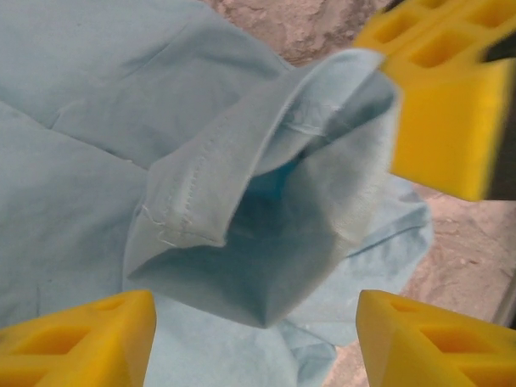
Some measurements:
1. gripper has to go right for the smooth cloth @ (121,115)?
No.
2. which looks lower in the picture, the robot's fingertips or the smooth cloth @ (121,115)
The robot's fingertips.
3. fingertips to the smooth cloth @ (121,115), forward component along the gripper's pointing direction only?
7.1 inches.
